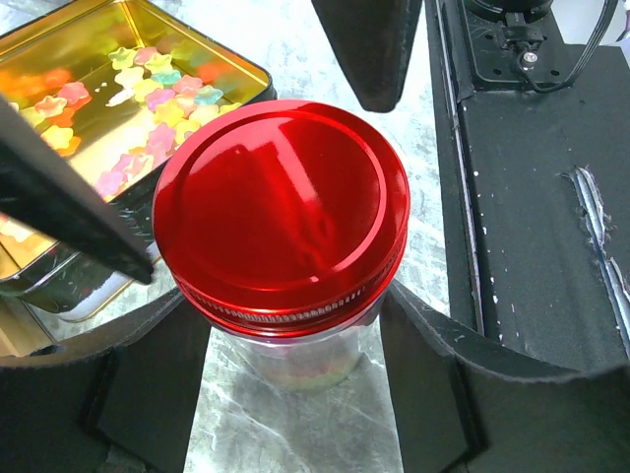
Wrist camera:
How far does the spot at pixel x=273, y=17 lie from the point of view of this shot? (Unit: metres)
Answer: 0.332
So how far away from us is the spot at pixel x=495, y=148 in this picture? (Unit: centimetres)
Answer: 25.1
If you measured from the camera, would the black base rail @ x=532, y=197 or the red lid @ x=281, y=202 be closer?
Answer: red lid
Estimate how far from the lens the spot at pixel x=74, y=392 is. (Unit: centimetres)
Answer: 6.2
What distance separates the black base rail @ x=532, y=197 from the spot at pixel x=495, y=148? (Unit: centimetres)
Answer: 4.2
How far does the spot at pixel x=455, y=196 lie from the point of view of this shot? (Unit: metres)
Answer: 0.238
